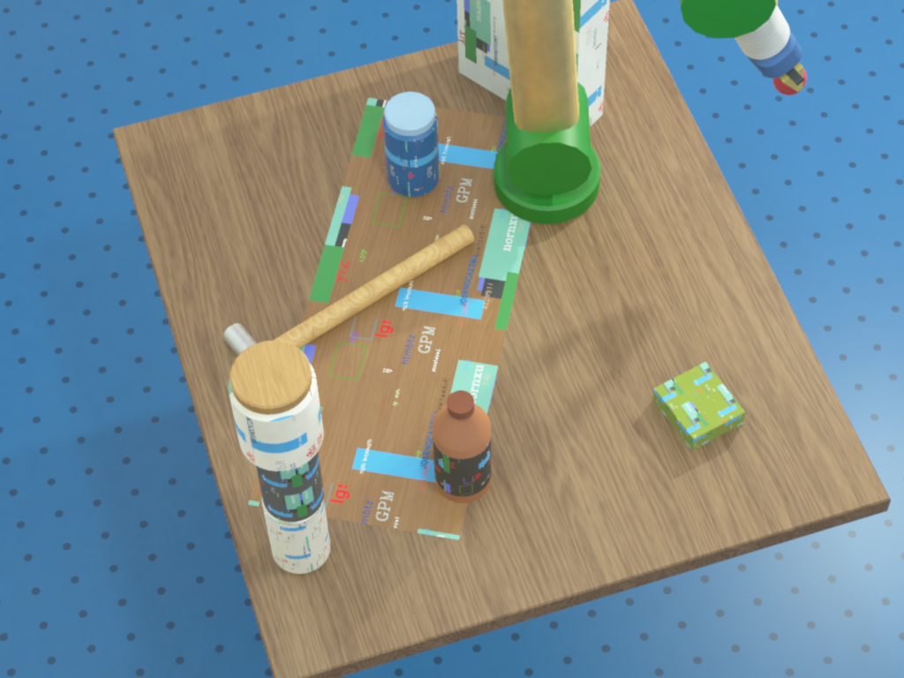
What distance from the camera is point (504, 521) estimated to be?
2.25 meters

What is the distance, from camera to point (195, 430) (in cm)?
307.4

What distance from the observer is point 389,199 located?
2.51 m

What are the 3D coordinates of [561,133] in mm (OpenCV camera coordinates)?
(131, -247, 2378)

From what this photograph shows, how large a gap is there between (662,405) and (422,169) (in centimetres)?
43.3

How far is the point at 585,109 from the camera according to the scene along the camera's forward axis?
2.43 metres

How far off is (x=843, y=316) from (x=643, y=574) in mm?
1089

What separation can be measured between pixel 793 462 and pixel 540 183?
0.46 metres

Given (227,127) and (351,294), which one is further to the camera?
(227,127)

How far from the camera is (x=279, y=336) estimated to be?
2.37m

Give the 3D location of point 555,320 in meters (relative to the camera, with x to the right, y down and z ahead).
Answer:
(0.126, -0.022, 2.403)

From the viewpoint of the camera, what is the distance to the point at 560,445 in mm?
2304

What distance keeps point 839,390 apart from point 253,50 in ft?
3.96

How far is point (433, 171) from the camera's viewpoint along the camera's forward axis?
2486 millimetres

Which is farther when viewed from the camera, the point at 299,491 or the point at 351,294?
the point at 351,294

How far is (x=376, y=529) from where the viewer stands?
88.43 inches

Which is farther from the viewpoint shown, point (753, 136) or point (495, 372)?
point (753, 136)
